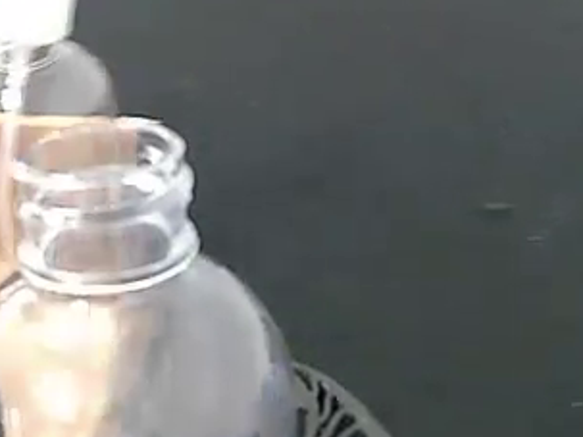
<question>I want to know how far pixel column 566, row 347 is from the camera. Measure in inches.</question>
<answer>11.2</answer>
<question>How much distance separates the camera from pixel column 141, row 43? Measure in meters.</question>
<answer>0.383</answer>
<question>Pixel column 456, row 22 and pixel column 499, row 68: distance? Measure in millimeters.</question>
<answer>35</answer>
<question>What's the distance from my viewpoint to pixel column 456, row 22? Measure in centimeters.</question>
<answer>39.9</answer>
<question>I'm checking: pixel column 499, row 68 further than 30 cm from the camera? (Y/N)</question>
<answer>Y.</answer>
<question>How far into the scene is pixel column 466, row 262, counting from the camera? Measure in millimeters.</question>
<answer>306</answer>
